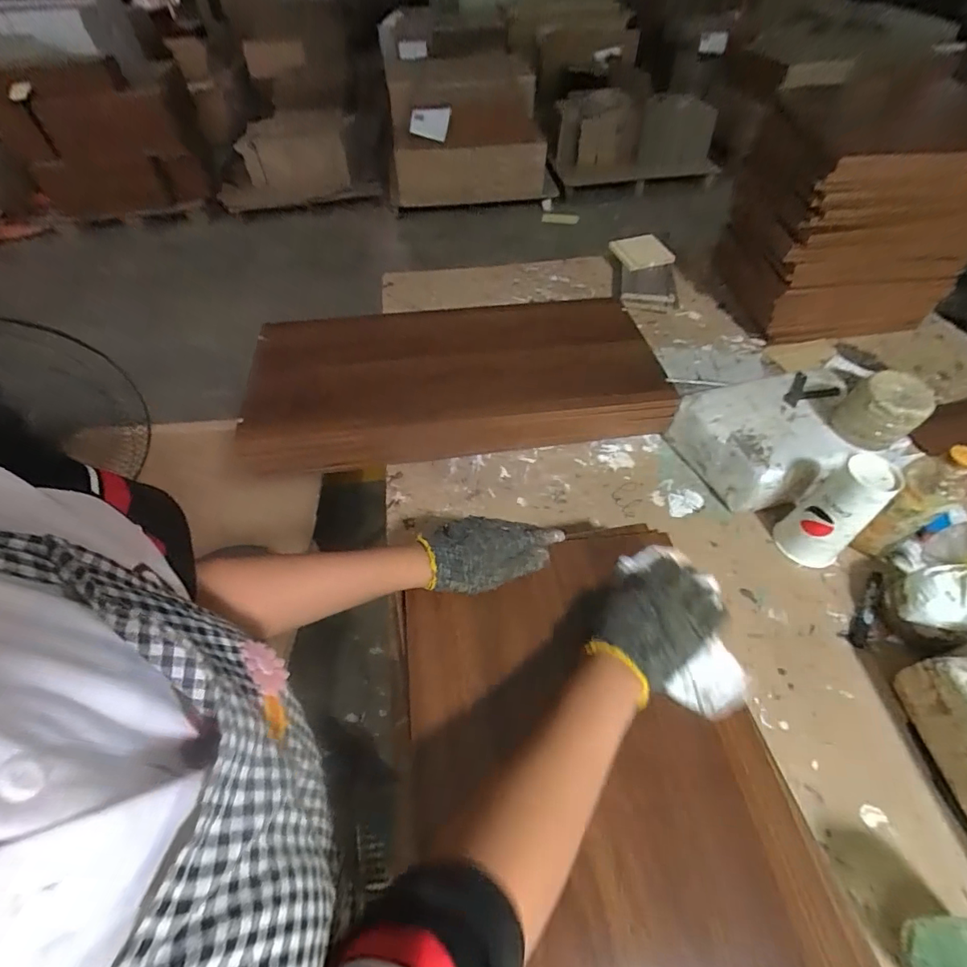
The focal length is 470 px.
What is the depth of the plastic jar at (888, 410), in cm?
66.2
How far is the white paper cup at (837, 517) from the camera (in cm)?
62.8
